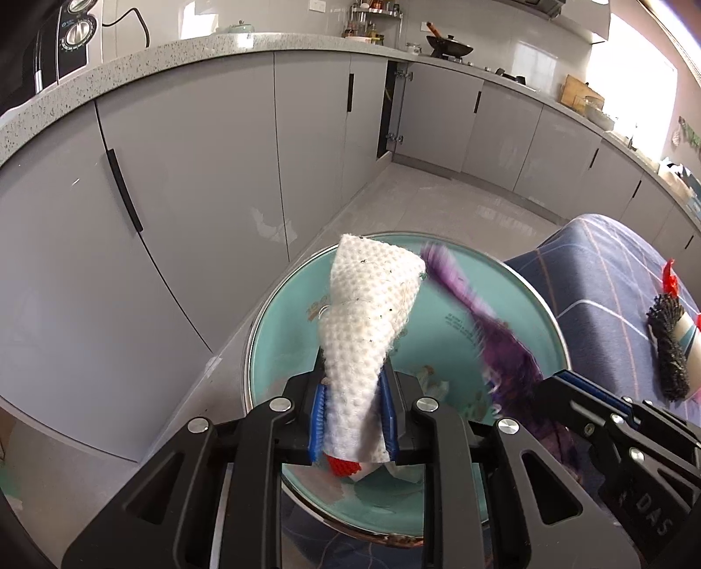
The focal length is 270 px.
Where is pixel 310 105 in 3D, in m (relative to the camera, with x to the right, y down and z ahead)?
(-0.109, -0.496, 0.608)

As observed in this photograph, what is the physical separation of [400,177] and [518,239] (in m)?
0.80

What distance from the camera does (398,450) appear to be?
2.49 inches

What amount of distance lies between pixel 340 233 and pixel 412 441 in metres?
1.11

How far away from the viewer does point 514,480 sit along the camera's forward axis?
4.2 cm

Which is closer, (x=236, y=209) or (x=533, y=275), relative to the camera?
(x=533, y=275)

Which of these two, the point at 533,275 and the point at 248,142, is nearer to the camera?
the point at 533,275

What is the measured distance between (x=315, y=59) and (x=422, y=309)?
68.5cm

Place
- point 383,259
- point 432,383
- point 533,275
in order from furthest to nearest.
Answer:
1. point 432,383
2. point 533,275
3. point 383,259

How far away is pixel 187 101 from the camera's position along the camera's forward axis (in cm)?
29.9

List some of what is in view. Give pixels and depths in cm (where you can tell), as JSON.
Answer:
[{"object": "wrapper", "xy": [490, 332]}, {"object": "small red scrap", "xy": [344, 467]}, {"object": "speckled counter", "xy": [174, 54]}, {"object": "white dimpled paper towel", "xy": [368, 332], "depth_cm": 10.0}]

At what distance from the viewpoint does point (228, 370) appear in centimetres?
68.0

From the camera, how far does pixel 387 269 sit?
0.12m

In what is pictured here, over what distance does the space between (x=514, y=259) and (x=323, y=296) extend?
240 mm

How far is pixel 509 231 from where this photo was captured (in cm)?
131.8

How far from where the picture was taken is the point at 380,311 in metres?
0.11

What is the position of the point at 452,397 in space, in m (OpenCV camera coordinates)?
(0.118, 0.128, 0.280)

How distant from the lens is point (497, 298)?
0.693 feet
